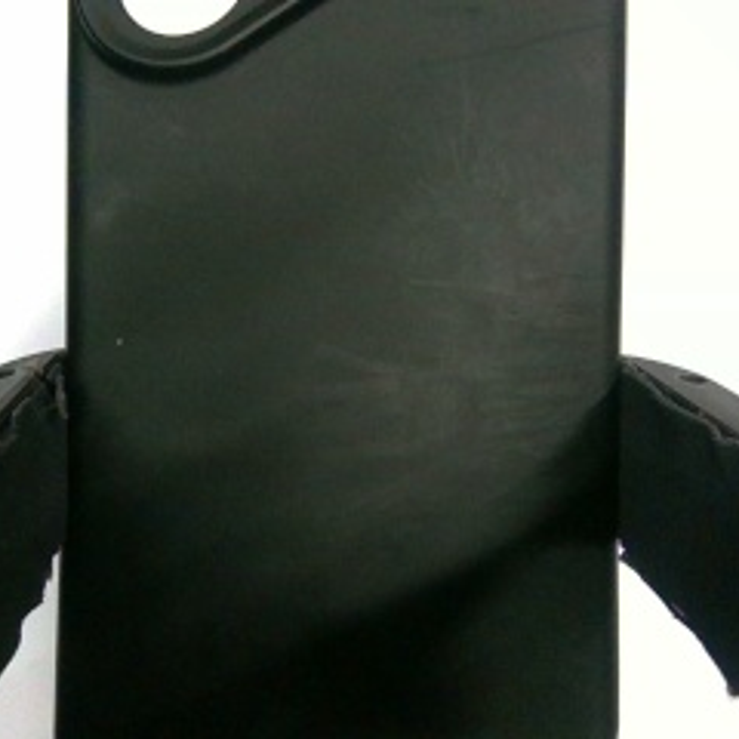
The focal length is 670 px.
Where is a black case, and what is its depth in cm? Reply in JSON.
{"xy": [349, 155], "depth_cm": 8.1}
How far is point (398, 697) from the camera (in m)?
0.087
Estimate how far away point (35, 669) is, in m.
0.140
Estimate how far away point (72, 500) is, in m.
0.086
